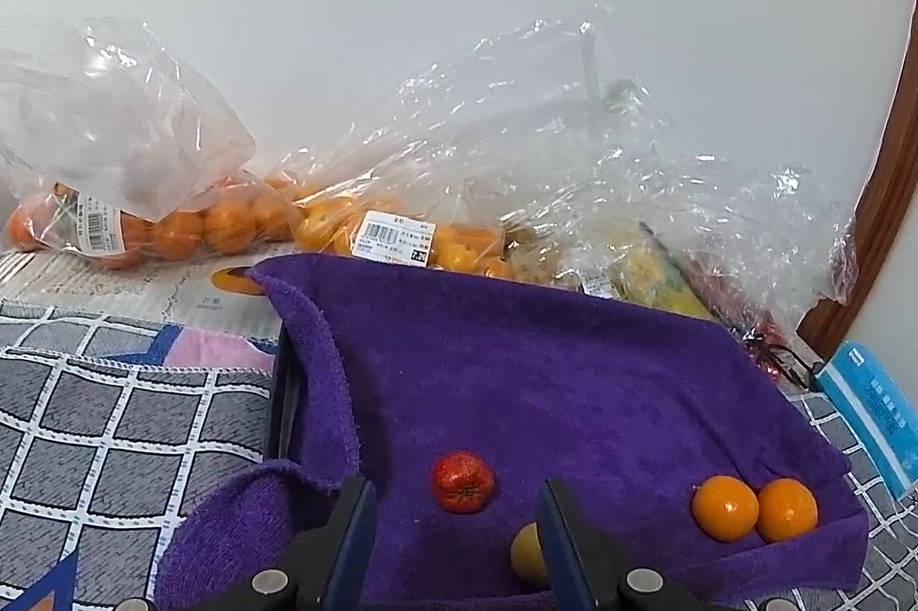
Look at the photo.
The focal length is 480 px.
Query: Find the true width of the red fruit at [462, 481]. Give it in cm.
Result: 2.5 centimeters
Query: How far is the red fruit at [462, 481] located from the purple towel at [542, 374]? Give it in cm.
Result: 12.1 centimeters
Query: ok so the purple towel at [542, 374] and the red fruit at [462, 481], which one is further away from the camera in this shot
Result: the purple towel
